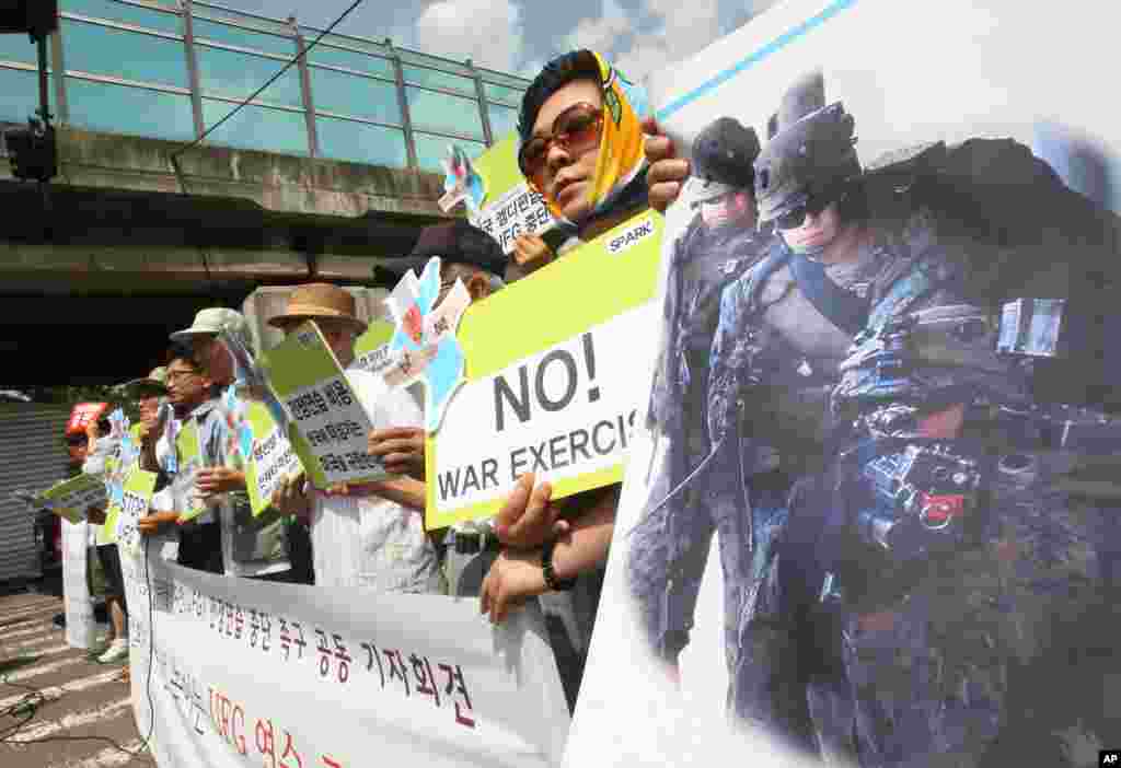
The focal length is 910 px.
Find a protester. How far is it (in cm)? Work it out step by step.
Position in the image: (477, 281)
Edges: (451, 224), (451, 593)
Size in pixels = 593 - 224 = 369 px
Real size ≈ 77.2 cm
Distance = focal length * real size / size in pixels = 910 * 77.2 / 369 = 190.4 cm
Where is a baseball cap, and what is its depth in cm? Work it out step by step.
Position in the image: (452, 248)
Edges: (378, 260), (500, 246)
Size in pixels = sqrt((500 - 378)^2 + (260 - 246)^2) = 123 px
Real size ≈ 26.8 cm
Distance = focal length * real size / size in pixels = 910 * 26.8 / 123 = 198.3 cm
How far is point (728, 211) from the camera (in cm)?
100.1
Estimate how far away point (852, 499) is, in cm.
81.5
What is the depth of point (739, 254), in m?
0.974
